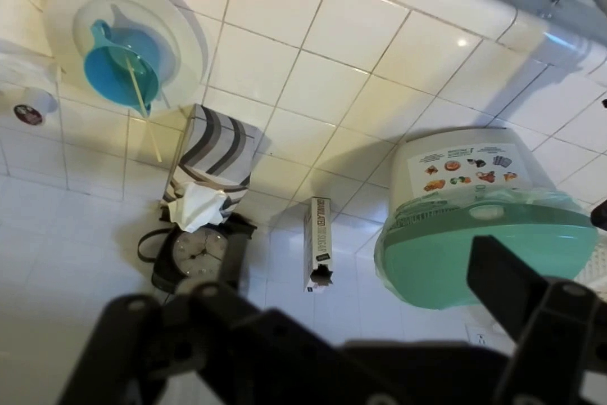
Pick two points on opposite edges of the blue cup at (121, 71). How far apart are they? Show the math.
Actual size ≈ 10.2 cm
Endpoints: (114, 102), (132, 28)
Size in pixels = √((132 − 114)² + (102 − 28)²) = 76 px
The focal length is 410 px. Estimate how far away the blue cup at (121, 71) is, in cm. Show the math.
Distance = focal length × actual size ÷ size in pixels = 410 × 10.2 ÷ 76 = 55.0 cm
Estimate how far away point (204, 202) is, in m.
0.637
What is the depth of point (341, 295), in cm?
95.6
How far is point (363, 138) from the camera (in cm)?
71.7
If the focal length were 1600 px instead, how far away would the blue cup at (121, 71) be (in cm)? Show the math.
Distance = focal length × actual size ÷ size in pixels = 1600 × 10.2 ÷ 76 = 214.7 cm
